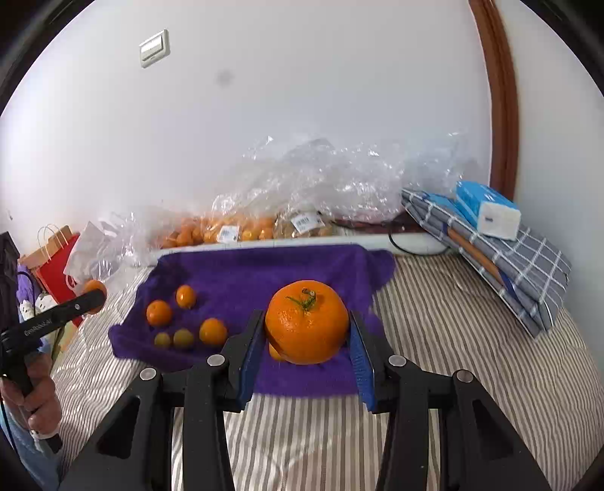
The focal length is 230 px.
**Question:** The green stalk @ (307, 303) — depth? [centimetres]
**Answer:** 10

**Question:** Next: the surface at (165, 150) or the blue tissue pack @ (487, 210), which is closer to the camera?
**Answer:** blue tissue pack @ (487, 210)

**Question:** What's the z-distance of the surface at (296, 356) from the camera? [centimetres]
**Answer:** 10

**Question:** I'd like to know the distance between the green stalk @ (307, 303) and the blue tissue pack @ (487, 210). [centimetres]
**Answer:** 35

